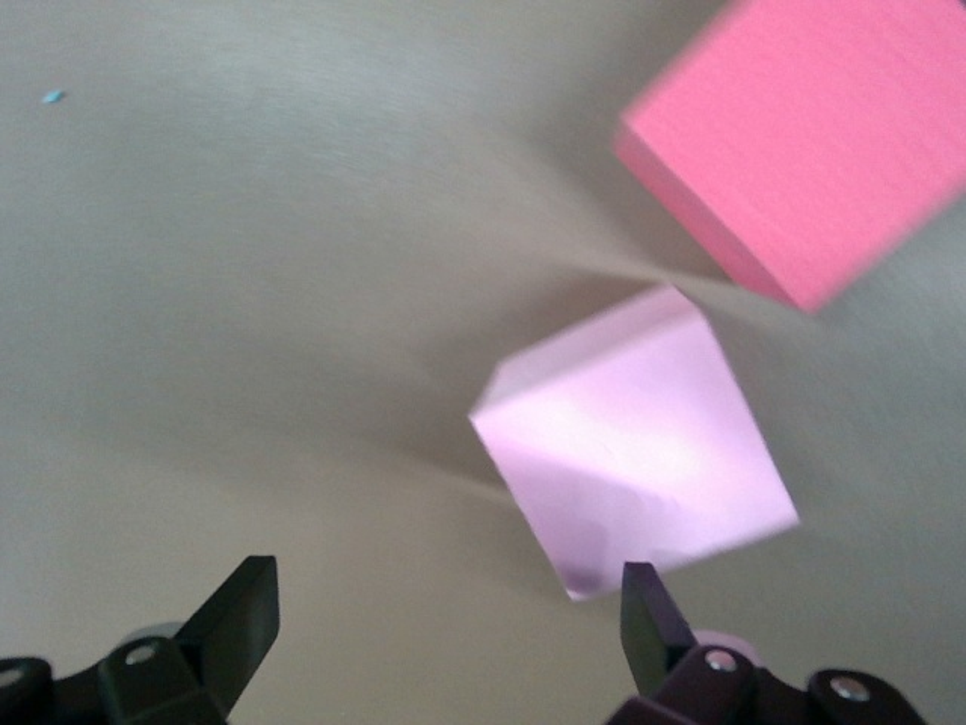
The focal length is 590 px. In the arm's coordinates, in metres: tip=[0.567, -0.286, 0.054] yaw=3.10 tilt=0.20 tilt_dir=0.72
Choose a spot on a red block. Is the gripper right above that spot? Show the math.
Red block: at (815, 135)
Going straight down, the gripper lands at: (483, 497)
Error right in the picture ~ 0.083 m
Error up in the picture ~ 0.116 m
Picture right, in the arm's axes = (cos(yaw), sin(yaw)) = (cos(3.10), sin(3.10)) = (-0.999, 0.042)
Picture up, in the arm's axes = (-sin(yaw), cos(yaw)) = (-0.042, -0.999)
Move = error right * picture right + error up * picture up = 0.083 * (-0.999, 0.042) + 0.116 * (-0.042, -0.999) = (-0.088, -0.112) m
Target = tip + move = (0.567, -0.286) + (-0.088, -0.112) = (0.479, -0.398) m
Distance to move = sqrt((-0.088)**2 + (-0.112)**2) = 0.142 m
Lined up (within 0.02 m)? 0.142 >= 0.02, so no
